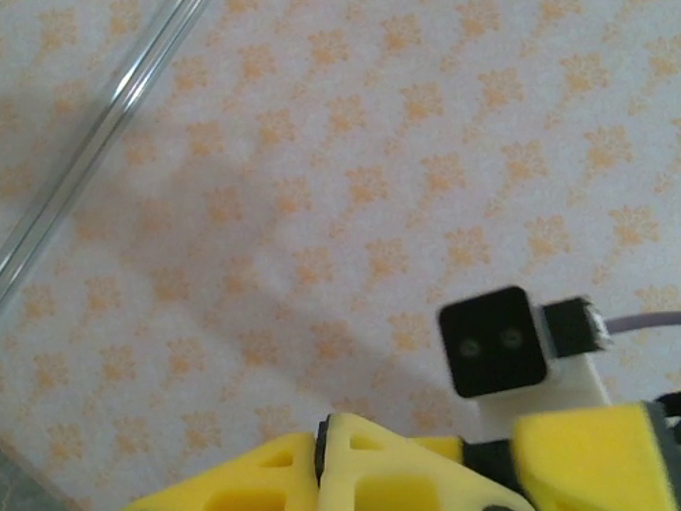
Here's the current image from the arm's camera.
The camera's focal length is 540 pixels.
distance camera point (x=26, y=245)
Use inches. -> Close to 27.4 inches.
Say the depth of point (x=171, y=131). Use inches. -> The camera is 27.9 inches from point (x=171, y=131).
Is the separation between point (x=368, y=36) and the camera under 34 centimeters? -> No
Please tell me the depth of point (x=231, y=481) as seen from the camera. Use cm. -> 7.2 centimeters or so.
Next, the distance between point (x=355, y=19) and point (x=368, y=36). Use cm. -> It comes to 2.8 centimeters.
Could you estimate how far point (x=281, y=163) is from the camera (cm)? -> Roughly 69.0 centimeters from the viewpoint.
